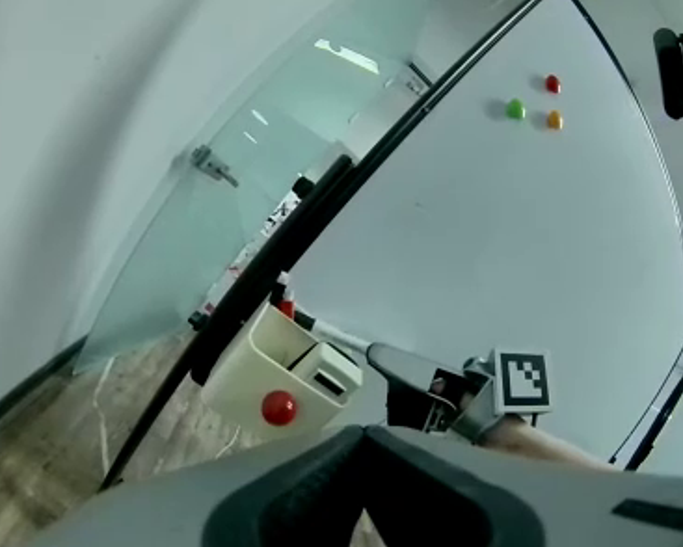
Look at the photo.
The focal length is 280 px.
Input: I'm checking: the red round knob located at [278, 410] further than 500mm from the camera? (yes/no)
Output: no
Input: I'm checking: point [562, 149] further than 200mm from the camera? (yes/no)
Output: yes
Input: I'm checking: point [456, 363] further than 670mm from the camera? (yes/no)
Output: no
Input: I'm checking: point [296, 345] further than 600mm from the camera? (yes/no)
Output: no
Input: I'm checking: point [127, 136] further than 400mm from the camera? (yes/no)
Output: yes
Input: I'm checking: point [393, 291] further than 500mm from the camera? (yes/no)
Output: no
